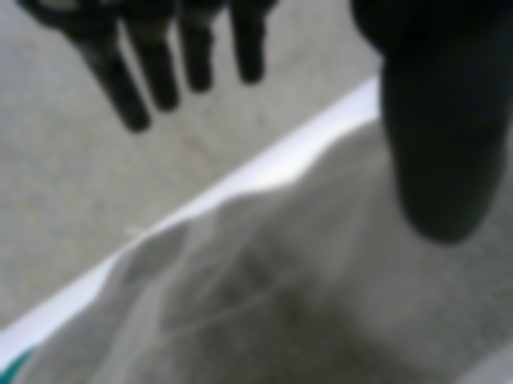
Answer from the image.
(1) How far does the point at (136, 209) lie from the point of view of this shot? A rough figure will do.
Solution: 67 centimeters
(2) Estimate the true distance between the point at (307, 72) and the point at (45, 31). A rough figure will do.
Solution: 60 centimeters
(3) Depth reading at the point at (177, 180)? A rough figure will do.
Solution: 71 centimeters
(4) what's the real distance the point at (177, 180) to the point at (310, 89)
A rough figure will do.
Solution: 44 centimeters
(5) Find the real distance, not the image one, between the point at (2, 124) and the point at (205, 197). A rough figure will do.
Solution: 39 centimeters
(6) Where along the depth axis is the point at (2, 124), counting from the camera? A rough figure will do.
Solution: 55 centimeters
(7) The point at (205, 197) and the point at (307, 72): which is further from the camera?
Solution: the point at (307, 72)
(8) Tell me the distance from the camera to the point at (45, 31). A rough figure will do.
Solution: 57 centimeters
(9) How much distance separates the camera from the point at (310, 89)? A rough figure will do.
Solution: 85 centimeters
